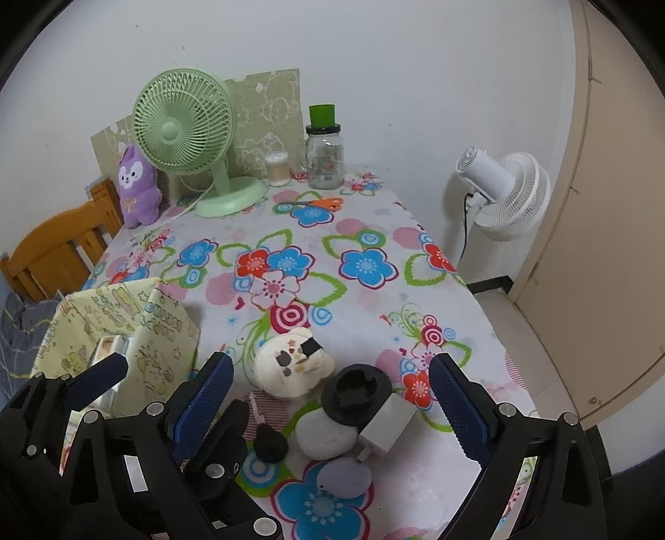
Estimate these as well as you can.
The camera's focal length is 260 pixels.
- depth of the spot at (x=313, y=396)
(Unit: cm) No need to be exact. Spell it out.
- Twenty-three centimetres.
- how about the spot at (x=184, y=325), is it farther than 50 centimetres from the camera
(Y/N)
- N.
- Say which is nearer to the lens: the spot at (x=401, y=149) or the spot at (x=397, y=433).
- The spot at (x=397, y=433).
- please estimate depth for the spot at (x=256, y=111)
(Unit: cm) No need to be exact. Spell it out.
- Forty-nine centimetres.
